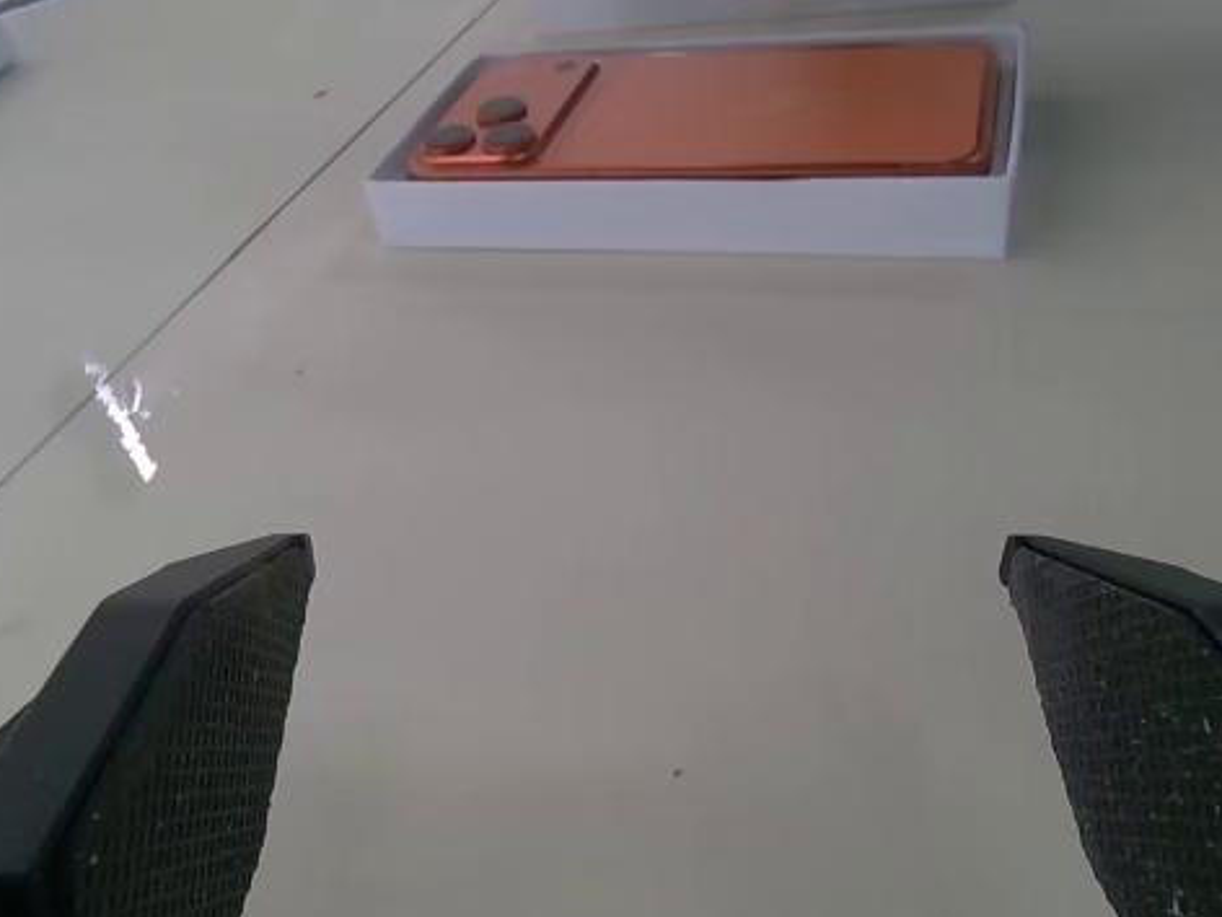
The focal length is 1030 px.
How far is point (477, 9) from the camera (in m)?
0.44
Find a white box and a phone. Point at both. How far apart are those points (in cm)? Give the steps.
White box: pixel (876, 216), depth ≈ 24.7 cm
Phone: pixel (881, 110), depth ≈ 26.7 cm
Difference in the image plane ≈ 3.4 cm
Depth difference = 26.7 - 24.7 = 2.0 cm
Straight-line distance = sqrt(difference in the image plane^2 + depth difference^2) = sqrt(3.4^2 + 2.0^2) = 3.9 cm
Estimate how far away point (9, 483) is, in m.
0.26
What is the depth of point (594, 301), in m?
0.27
